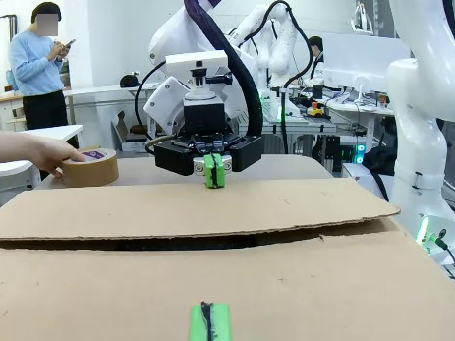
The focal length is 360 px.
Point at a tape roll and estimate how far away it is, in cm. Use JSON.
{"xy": [100, 170], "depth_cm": 65.2}
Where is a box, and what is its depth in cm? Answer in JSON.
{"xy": [83, 283], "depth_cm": 21.5}
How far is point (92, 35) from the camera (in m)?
3.529
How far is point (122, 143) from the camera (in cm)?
453.3
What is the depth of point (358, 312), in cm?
17.5
